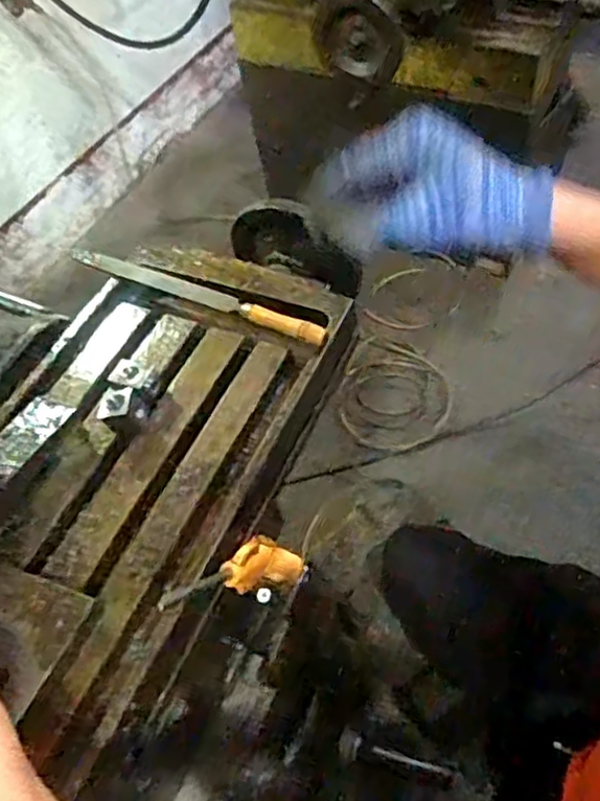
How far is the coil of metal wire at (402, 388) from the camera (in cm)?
161.0
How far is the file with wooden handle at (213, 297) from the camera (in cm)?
64.2
